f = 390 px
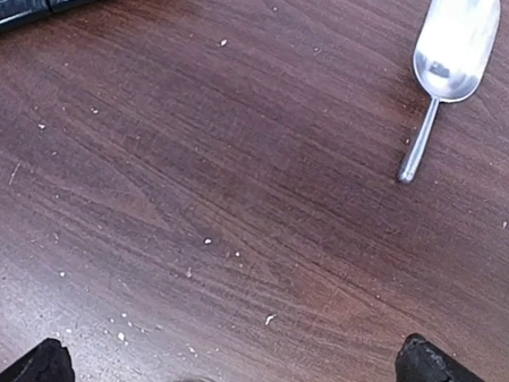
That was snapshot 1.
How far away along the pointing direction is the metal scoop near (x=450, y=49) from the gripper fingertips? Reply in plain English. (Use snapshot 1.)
About 184 mm along the axis.
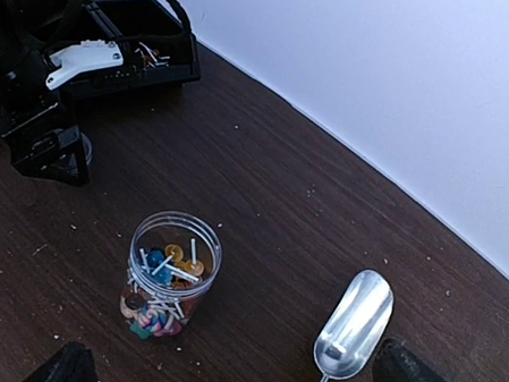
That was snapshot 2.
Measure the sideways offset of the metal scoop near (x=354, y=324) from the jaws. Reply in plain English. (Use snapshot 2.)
118 mm to the right, approximately.
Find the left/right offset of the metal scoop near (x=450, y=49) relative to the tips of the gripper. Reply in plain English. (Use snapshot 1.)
Should be 157 mm to the right.
